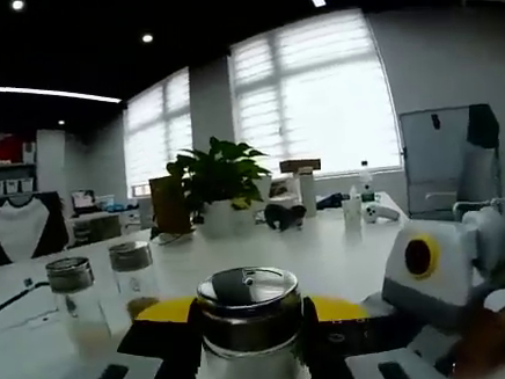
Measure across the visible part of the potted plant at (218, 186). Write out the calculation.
True size: about 29.9 cm
Opposite edges: (186, 203), (259, 166)
Size in the image = sqrt((259 - 186)^2 + (203 - 166)^2) = 82 px
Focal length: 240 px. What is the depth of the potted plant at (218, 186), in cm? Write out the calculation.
Distance from the camera = focal length * true size / size in the image = 240 * 29.9 / 82 = 87.5 cm
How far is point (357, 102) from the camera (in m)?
2.08
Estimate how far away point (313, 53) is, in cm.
222.1
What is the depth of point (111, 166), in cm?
406.5
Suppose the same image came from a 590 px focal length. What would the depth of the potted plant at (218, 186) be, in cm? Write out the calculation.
Distance from the camera = focal length * true size / size in the image = 590 * 29.9 / 82 = 215.1 cm
